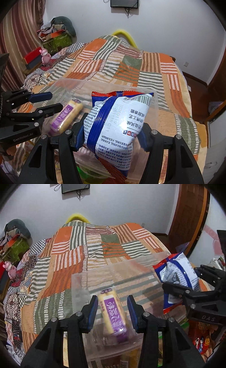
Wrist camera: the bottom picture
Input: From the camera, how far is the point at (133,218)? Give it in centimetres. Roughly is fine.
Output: 137 centimetres
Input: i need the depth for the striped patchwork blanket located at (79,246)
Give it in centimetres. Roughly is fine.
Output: 41 centimetres
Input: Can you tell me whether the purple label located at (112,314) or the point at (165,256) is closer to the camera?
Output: the purple label located at (112,314)
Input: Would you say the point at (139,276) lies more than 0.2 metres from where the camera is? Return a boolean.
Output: true
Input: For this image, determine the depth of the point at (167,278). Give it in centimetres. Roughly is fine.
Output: 12 centimetres
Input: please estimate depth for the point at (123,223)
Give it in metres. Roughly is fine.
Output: 1.40 metres
